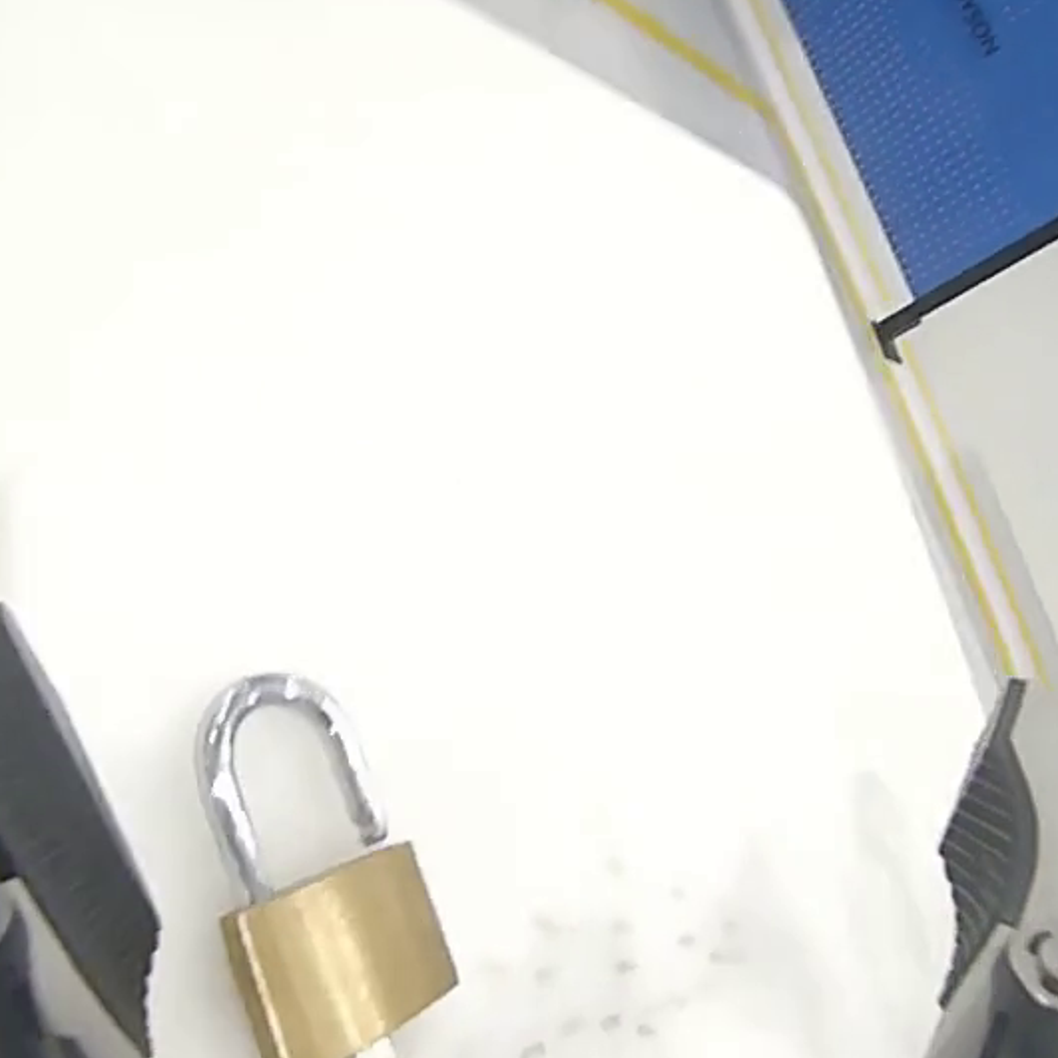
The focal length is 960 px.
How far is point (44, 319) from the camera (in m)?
0.189
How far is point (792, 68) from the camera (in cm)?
297.2
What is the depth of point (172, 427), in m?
0.204
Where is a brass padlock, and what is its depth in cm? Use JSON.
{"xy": [335, 961], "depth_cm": 17.4}
